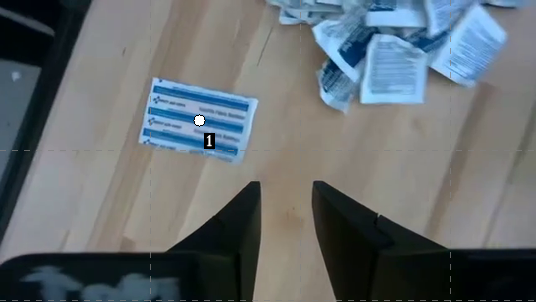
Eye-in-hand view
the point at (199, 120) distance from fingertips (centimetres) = 13.5
